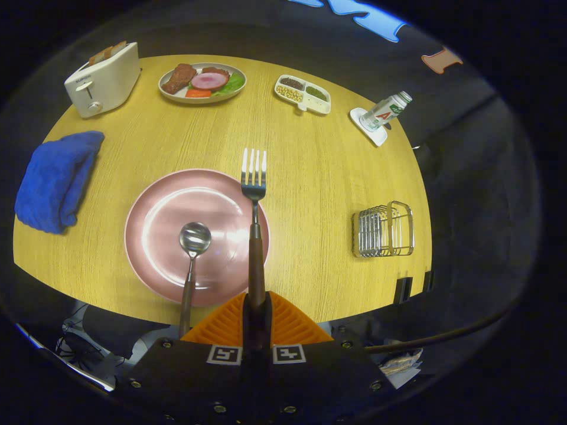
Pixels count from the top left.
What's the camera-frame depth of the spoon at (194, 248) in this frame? About 24 centimetres
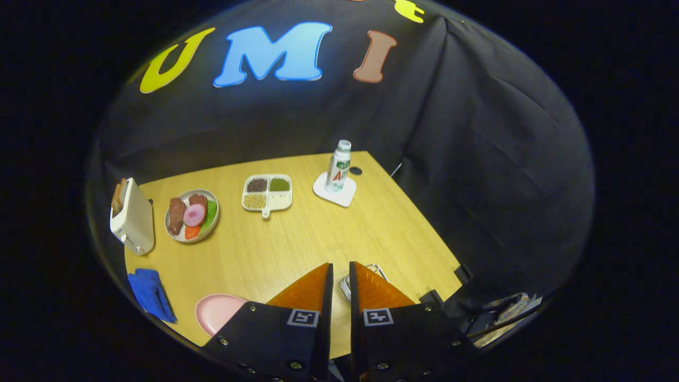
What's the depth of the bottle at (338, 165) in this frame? About 50 centimetres
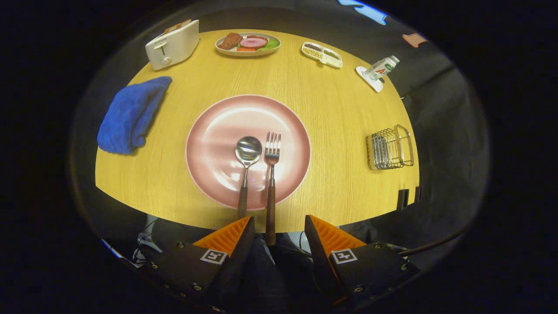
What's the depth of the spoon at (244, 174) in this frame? About 22 centimetres
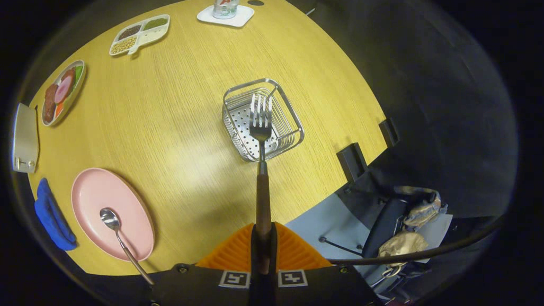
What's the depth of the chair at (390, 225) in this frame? About 85 centimetres
